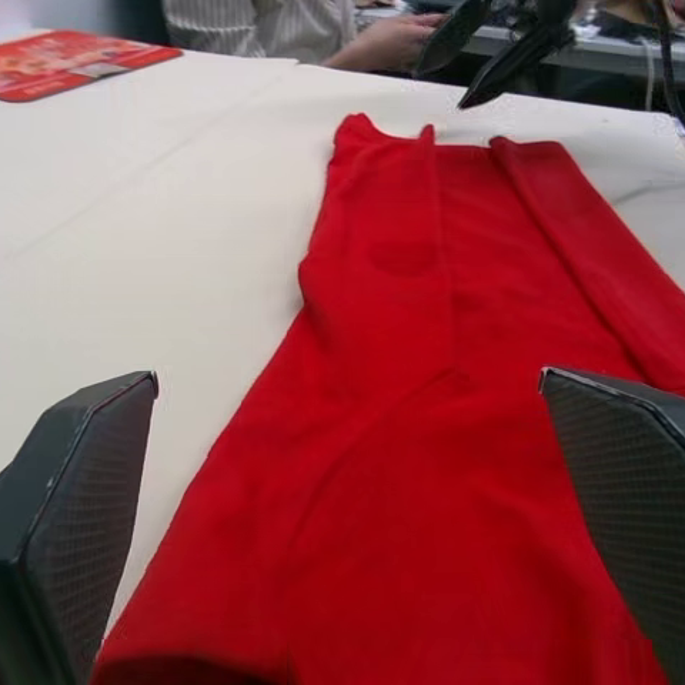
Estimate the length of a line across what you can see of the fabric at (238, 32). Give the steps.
True size ≈ 30.3 cm
Endpoints: (170, 32), (354, 32)
Apparent size = 354 - 170 = 184 px
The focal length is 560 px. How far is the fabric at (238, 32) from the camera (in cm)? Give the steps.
Depth = focal length * true size / apparent size = 560 * 30.3 / 184 = 92.2 cm
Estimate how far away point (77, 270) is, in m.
0.307
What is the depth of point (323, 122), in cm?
52.2
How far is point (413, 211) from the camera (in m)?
0.357
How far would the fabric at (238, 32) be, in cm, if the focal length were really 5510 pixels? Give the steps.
Depth = focal length * true size / apparent size = 5510 * 30.3 / 184 = 907.4 cm
